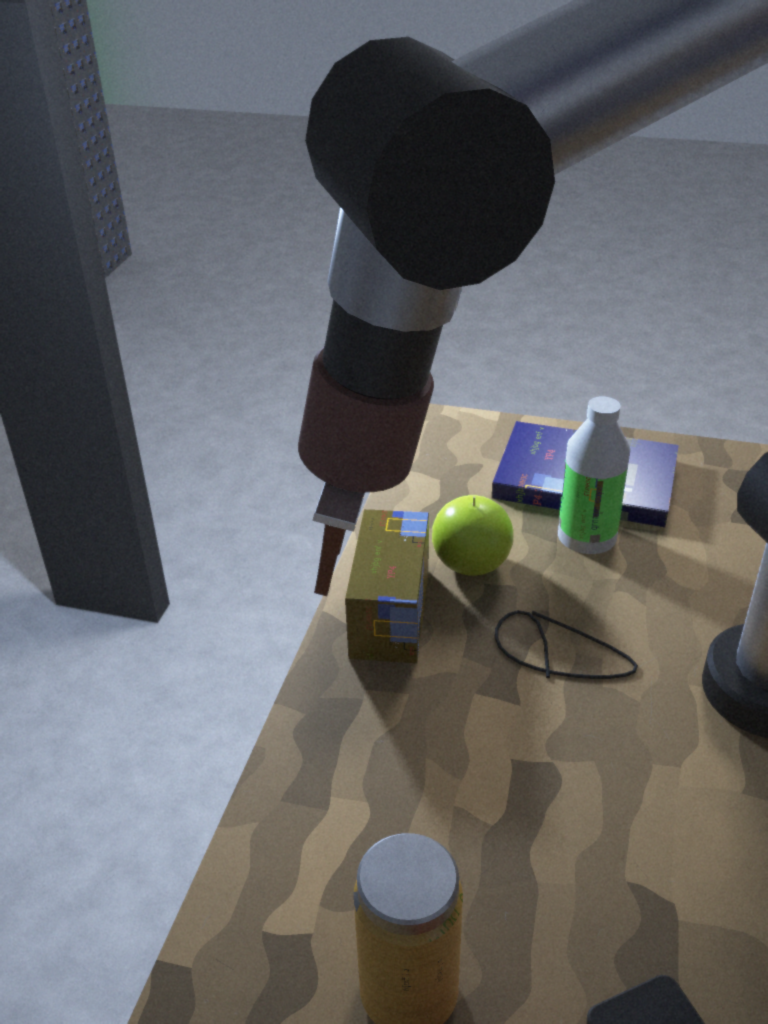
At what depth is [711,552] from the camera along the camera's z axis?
3.426 ft

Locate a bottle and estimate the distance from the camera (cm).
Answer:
[594, 480], 99.0 cm

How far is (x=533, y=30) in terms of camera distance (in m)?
0.447

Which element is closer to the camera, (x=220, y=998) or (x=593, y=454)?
(x=220, y=998)

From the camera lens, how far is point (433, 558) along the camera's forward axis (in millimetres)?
1046

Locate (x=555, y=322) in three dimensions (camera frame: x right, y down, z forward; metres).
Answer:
(0.580, -0.641, 3.462)

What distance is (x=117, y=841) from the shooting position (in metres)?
1.882

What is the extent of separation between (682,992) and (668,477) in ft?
1.878

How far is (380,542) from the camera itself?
0.949 m

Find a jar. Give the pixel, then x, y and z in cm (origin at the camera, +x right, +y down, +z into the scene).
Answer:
(408,930), at (1.4, 24.0, 58.8)

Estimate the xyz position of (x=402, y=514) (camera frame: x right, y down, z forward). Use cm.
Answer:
(1.8, 0.2, 98.2)

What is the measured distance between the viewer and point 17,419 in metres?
2.065

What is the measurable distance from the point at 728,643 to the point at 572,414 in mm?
2163

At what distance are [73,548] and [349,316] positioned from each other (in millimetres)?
1891

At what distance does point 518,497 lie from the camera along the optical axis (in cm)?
111.2

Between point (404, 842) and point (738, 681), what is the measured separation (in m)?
0.373

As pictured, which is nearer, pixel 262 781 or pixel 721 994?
pixel 721 994

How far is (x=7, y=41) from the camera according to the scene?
1.589 m

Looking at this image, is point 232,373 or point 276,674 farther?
point 232,373
